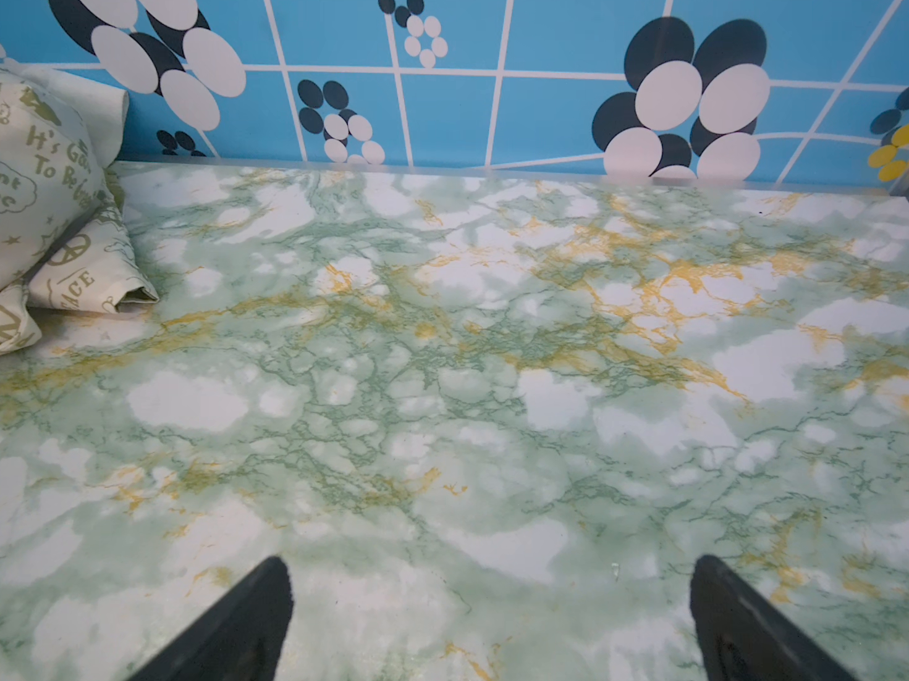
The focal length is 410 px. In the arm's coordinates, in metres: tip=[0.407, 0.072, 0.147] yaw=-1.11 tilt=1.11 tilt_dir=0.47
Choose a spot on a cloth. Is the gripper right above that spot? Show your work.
Cloth: pixel (25, 199)
Going straight down, the gripper lands at: (487, 628)
Offset right in the image ≈ -0.308 m
Offset up in the image ≈ 0.223 m
Image right, in the arm's axes = (cos(yaw), sin(yaw)) = (cos(-1.11), sin(-1.11)) = (0.445, -0.896)
Image up, in the arm's axes = (-sin(yaw), cos(yaw)) = (0.896, 0.445)
Move = offset right * image right + offset up * image up = -0.308 * (0.445, -0.896) + 0.223 * (0.896, 0.445) = (0.063, 0.375) m
Target = tip + move = (0.407, 0.072) + (0.063, 0.375) = (0.470, 0.447) m
Distance to move = sqrt(0.063^2 + 0.375^2) = 0.380 m
Lined up (within 0.02 m)? 0.380 >= 0.02, so no
